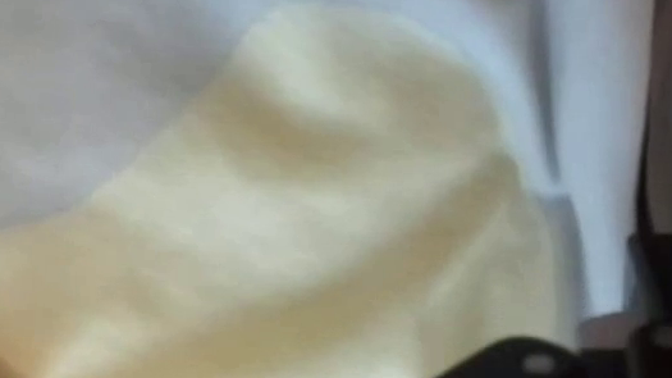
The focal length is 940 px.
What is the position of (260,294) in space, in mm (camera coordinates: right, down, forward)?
(-13, 19, 178)

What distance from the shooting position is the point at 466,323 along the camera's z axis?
18.1 cm

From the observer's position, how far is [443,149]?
17.8 centimetres

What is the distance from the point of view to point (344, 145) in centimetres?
17.7

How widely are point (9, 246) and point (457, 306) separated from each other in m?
0.08

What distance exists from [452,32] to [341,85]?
0.02 metres

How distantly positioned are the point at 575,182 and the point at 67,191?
0.306ft

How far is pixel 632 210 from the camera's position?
0.18 m

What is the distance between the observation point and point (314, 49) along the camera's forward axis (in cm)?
17.5

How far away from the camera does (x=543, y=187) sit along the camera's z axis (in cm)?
18.1

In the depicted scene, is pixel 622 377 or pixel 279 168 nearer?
pixel 622 377

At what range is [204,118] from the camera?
0.18m

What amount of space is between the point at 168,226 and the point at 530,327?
0.07 m

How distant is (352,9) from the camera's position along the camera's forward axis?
17.5cm

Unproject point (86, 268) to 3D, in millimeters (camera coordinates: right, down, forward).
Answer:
(-43, 14, 176)

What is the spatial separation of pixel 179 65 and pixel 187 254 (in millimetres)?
34

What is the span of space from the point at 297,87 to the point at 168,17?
0.03 metres

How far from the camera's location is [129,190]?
0.18 meters

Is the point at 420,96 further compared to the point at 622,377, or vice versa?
the point at 420,96

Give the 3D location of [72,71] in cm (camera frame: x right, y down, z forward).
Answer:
(-4.5, -2.1, 17.4)

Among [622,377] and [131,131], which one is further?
[131,131]
